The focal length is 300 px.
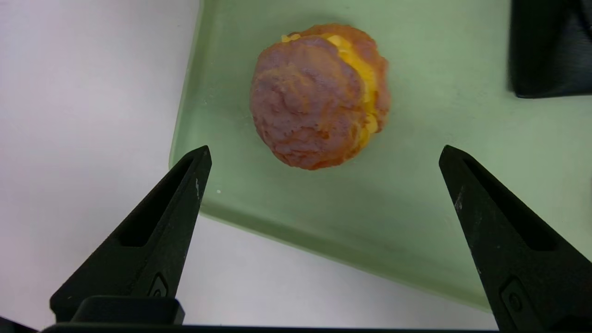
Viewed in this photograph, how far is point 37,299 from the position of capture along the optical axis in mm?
254

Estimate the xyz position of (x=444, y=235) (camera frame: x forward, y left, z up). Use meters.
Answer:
(0.197, -0.096, -0.044)

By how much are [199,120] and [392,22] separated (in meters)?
0.135

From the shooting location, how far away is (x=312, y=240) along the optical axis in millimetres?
208

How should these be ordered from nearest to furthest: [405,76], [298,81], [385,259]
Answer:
[298,81] → [405,76] → [385,259]

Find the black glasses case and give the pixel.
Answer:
[546,51]

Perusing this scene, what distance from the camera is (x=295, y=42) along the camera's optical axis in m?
0.141

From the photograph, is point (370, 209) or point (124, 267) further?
point (370, 209)

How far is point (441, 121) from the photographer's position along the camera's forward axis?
0.182 meters

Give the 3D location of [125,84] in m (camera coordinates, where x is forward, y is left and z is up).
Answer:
(0.204, 0.118, 0.058)

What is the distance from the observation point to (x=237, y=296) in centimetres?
22.8

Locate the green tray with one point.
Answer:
[439,185]

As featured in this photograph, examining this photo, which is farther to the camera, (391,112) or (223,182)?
(223,182)

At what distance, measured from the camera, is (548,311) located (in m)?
0.064

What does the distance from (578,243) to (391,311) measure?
0.412ft

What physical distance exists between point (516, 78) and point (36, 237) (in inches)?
14.11

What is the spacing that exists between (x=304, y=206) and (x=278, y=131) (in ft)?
0.259

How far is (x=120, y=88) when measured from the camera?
205 mm

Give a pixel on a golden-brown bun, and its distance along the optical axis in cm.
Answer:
(319, 97), 13.3 cm

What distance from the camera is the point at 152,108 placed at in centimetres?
20.5
